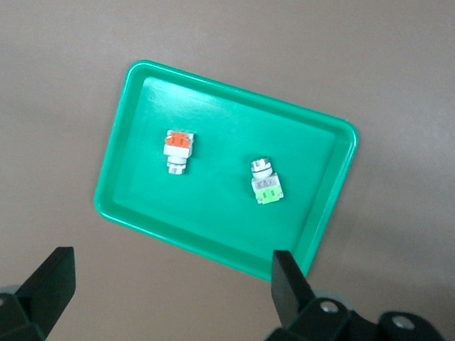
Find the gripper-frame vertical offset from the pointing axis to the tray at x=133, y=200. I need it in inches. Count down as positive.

2.5

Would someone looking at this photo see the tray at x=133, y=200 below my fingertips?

No

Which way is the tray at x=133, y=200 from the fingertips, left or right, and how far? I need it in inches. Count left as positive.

3.6

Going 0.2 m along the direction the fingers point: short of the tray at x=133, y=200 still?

Yes

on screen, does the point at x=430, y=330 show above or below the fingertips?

Below

